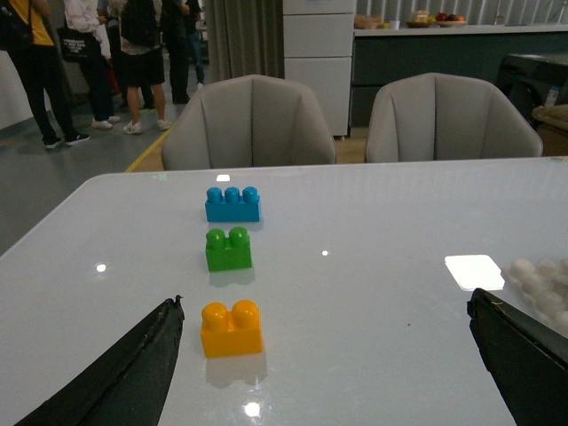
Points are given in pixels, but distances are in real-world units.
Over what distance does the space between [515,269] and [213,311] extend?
0.42 m

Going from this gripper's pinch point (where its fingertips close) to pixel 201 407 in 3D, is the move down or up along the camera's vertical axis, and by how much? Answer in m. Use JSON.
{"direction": "down", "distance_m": 0.162}

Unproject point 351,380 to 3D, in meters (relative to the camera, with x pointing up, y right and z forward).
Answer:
(-0.166, 0.068, 0.363)

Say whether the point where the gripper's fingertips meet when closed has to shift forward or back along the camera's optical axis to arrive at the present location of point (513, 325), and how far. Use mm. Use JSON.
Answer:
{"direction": "back", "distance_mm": 20}

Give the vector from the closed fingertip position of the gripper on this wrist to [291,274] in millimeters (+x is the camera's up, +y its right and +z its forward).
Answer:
(-60, 1, 411)

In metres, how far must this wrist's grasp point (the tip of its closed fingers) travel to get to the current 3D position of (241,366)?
0.31

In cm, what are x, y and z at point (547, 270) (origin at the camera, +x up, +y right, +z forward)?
(-7.2, 36.6, 48.9)

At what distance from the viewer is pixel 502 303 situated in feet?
0.29

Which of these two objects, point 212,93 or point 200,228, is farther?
point 212,93

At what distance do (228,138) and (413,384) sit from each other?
2.814 ft

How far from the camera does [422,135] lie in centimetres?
105.0

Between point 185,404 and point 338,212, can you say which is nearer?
point 185,404

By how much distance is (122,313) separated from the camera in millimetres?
455

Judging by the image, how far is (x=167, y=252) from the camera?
57.0 cm

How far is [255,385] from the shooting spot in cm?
36.0

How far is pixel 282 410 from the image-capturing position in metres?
0.34

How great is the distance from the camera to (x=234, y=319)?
370 millimetres

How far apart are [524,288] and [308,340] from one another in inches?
11.33

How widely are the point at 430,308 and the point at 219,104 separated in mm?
824

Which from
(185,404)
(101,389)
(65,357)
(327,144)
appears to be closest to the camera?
(101,389)

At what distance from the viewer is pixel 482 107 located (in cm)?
103.3

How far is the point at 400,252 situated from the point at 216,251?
0.28 meters

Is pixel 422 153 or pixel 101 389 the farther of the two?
pixel 422 153

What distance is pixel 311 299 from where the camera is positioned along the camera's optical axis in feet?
1.53

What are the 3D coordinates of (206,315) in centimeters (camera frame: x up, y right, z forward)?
(-10.0, -8.1, 36.6)

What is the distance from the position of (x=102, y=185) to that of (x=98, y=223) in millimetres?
184

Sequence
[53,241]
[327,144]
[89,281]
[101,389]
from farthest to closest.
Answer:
[327,144]
[53,241]
[89,281]
[101,389]
